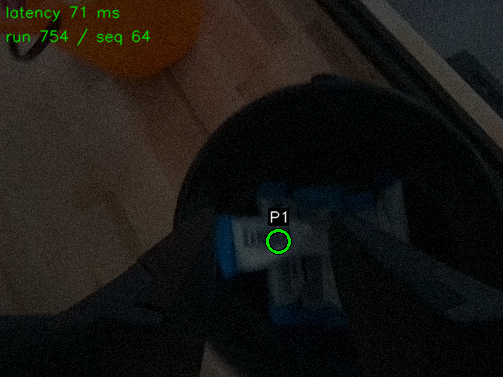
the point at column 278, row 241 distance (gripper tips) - 5 inches
